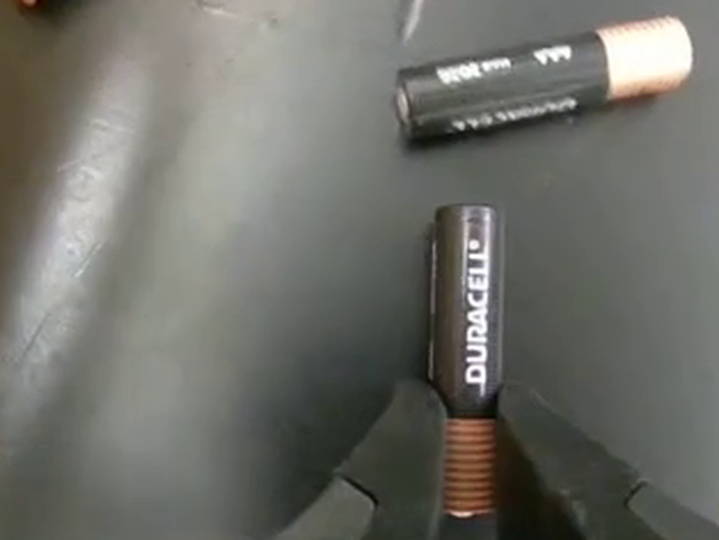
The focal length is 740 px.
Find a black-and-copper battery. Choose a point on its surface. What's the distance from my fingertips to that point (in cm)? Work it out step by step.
Where the fingertips would meet: at (462, 424), depth: about 11.0 cm
Black-and-copper battery: at (520, 83), depth: about 10.9 cm
Forward = object depth - fingertip depth = 10.9 - 11.0 = -0.1 cm
Right of the fingertips: about 0.9 cm
Down from the fingertips: about -5.0 cm
Distance = sqrt(forward^2 + right^2 + down^2) = sqrt((-0.1)^2 + 0.9^2 + (-5.0)^2) = 5.1 cm
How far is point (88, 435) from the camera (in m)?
0.113
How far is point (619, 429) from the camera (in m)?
0.122
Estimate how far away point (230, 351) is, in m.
0.116
